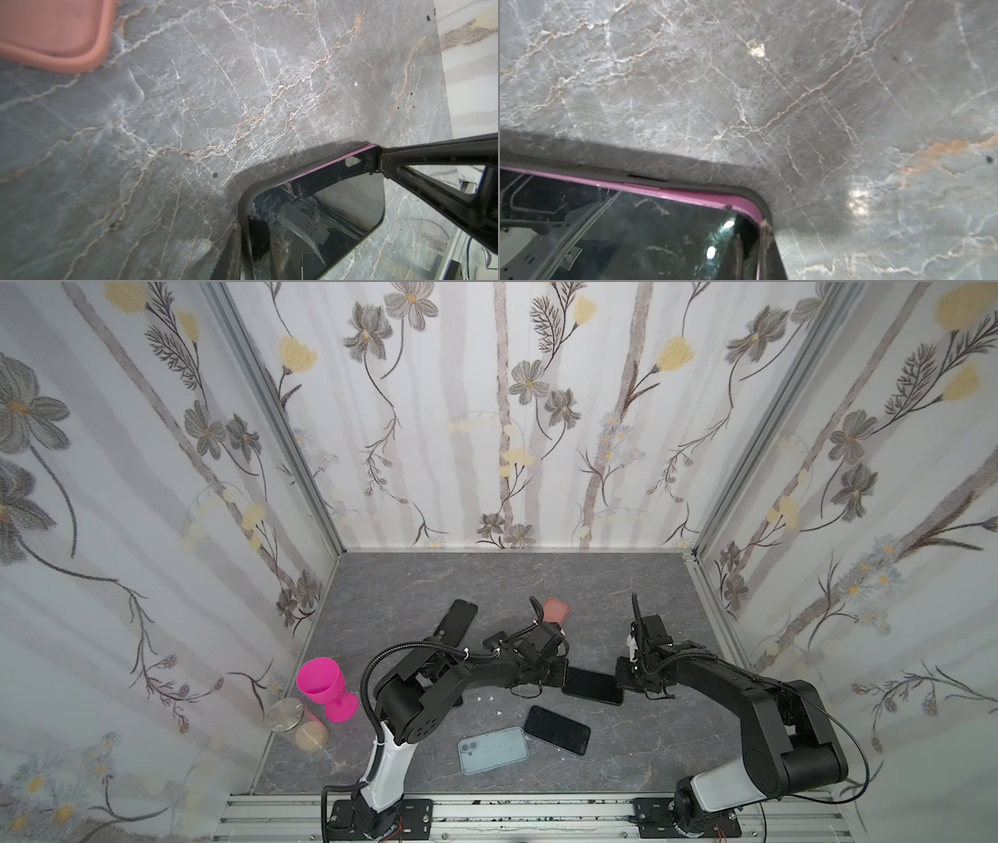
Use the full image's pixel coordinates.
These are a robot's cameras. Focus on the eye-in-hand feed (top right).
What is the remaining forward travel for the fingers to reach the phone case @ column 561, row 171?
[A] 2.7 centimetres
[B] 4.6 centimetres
A

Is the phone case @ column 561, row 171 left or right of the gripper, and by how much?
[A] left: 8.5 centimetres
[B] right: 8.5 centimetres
A

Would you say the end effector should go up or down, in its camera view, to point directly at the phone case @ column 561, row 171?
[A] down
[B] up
B

